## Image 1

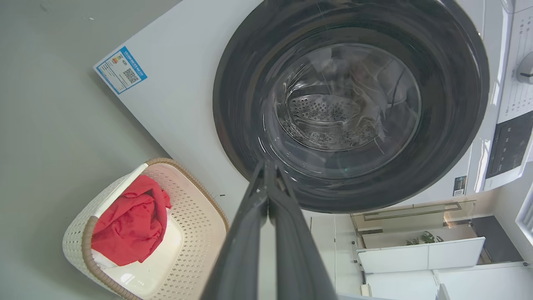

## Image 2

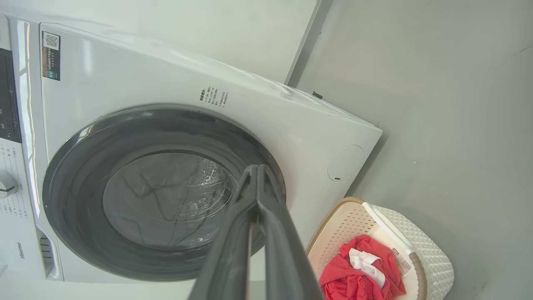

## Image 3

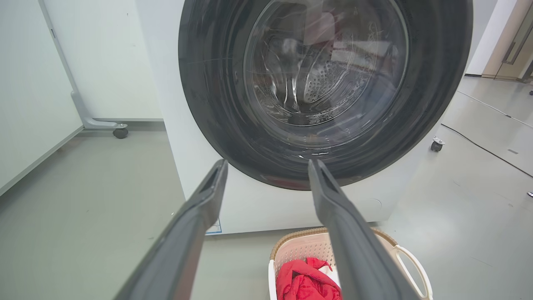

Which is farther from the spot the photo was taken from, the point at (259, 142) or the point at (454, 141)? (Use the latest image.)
The point at (454, 141).
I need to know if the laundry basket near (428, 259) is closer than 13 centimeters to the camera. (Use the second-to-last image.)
No.
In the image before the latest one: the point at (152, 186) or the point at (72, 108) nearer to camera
The point at (72, 108).
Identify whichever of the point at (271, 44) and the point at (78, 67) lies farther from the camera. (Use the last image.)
The point at (78, 67).
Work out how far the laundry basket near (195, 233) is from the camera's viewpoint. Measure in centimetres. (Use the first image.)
54.4 centimeters.
